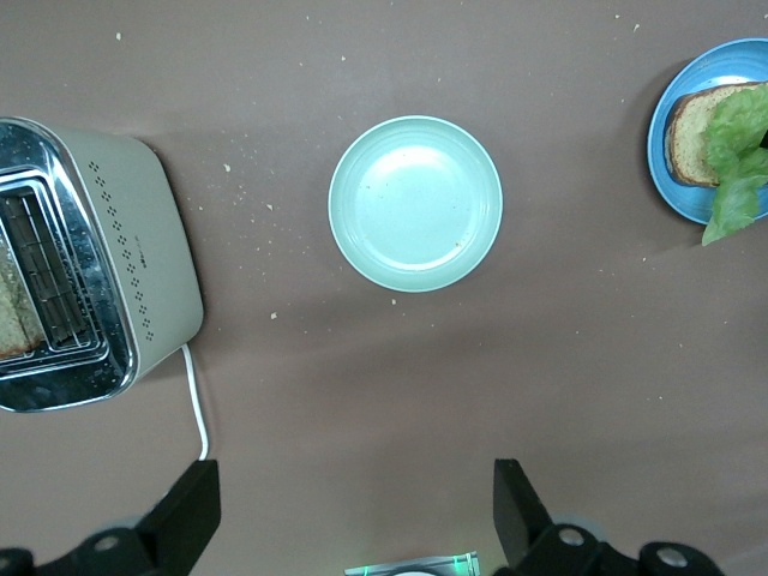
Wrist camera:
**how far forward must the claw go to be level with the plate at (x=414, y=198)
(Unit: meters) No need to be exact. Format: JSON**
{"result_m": 0.40}

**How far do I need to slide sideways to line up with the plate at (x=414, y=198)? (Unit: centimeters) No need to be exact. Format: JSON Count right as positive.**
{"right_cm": 4}

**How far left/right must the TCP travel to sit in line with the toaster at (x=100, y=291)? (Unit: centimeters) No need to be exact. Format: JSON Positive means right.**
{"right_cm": -23}

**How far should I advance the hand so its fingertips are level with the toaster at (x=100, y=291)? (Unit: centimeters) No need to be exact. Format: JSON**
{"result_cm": 23}

